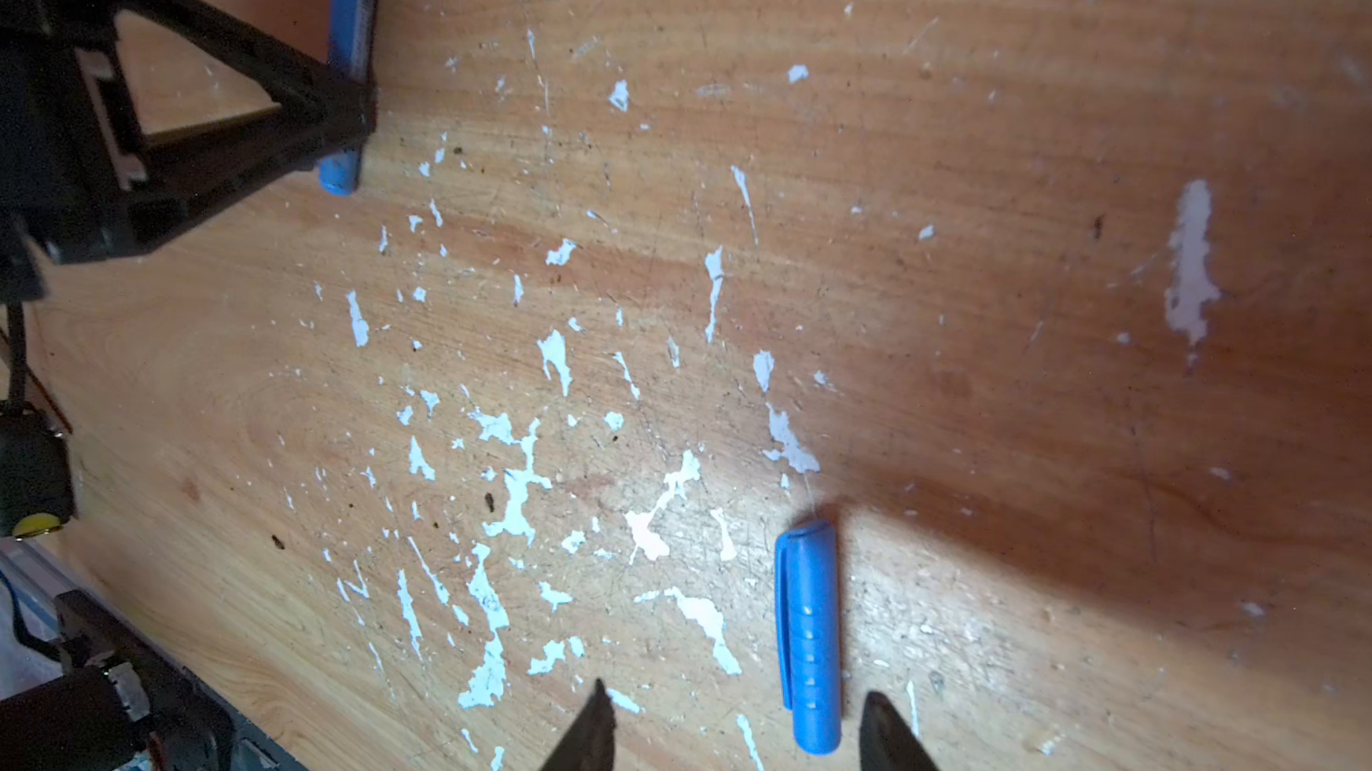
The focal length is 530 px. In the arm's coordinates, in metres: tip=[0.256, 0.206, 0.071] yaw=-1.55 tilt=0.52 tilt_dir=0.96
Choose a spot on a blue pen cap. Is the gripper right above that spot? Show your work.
Blue pen cap: at (810, 545)
Spot straight below the gripper: (804, 606)
Offset right in the image ≈ 0.000 m
Offset up in the image ≈ 0.015 m
Image right, in the arm's axes = (cos(yaw), sin(yaw)) = (cos(-1.55), sin(-1.55)) = (0.021, -1.000)
Image up, in the arm's axes = (-sin(yaw), cos(yaw)) = (1.000, 0.021)
Move = offset right × image right + offset up × image up = 0.000 × (0.021, -1.000) + 0.015 × (1.000, 0.021) = (0.015, 0.000) m
Target = tip + move = (0.256, 0.206) + (0.015, 0.000) = (0.271, 0.206) m
Length of the move = √(0.015² + 0.000²) = 0.015 m
Lined up (within 0.02 m)? 0.015 < 0.02, so yes
